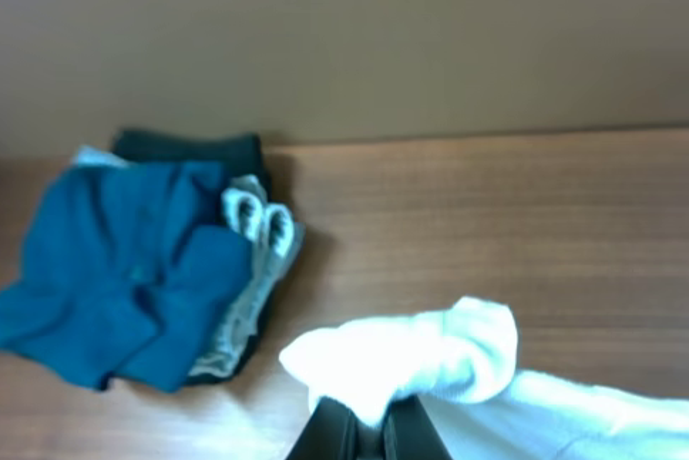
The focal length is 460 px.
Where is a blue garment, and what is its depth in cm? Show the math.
Pixel: (135, 265)
Endpoints: (64, 378), (190, 163)
Span in the image = √((190 - 64)² + (378 - 163)²) = 249 px
Real span ≈ 22.3 cm
Distance from the camera = focal length · real span / span in the image = 460 · 22.3 / 249 = 41.2 cm
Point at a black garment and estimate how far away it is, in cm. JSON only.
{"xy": [138, 144], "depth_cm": 56.1}
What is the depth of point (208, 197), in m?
0.438
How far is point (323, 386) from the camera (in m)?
0.082
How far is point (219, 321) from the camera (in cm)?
41.0
